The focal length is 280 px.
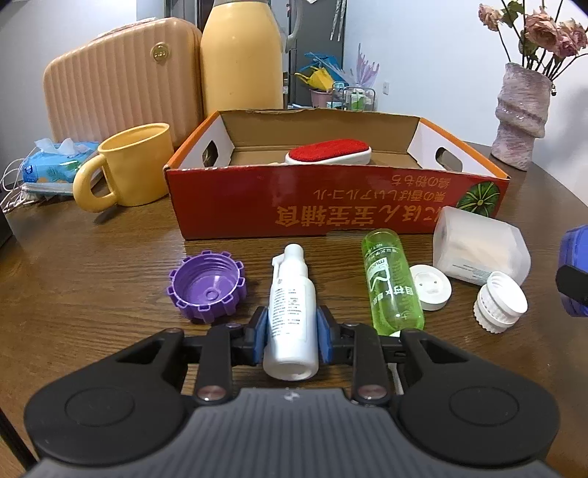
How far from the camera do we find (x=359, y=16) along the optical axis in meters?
1.740

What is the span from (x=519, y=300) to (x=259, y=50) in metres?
0.445

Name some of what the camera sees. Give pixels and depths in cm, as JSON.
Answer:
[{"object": "brown wood-grain counter", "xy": [92, 279], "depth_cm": 19.7}, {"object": "frosted plastic container", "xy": [481, 250], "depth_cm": 17.8}, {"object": "red cardboard box", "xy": [331, 206], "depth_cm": 22.2}, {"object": "smooth white plastic spray bottle", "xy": [292, 305], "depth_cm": 13.7}, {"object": "translucent green cylindrical bottle", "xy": [391, 283], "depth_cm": 16.1}, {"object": "ribbed purple plastic cap", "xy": [207, 286], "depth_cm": 18.6}]

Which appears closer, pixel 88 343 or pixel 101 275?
pixel 88 343

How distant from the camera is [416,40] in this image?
1.069 meters

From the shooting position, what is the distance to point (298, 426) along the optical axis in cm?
4.8

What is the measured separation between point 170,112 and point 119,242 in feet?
0.814

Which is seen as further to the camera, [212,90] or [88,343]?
[212,90]

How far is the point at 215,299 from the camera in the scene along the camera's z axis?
176 millimetres

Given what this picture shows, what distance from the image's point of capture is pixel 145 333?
0.532ft

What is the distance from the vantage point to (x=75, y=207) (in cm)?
29.4

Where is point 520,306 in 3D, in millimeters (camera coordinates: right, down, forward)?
(164, 44, 144)

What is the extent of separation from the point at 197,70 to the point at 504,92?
631 mm

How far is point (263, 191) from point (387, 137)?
0.293m

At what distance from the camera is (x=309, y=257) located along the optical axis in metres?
0.224

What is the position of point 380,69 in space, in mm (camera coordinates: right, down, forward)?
(617, -1243, 1587)

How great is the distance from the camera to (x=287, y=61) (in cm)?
302.5

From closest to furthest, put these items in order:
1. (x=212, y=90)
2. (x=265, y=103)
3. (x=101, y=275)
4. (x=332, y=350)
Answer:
(x=332, y=350) → (x=101, y=275) → (x=212, y=90) → (x=265, y=103)
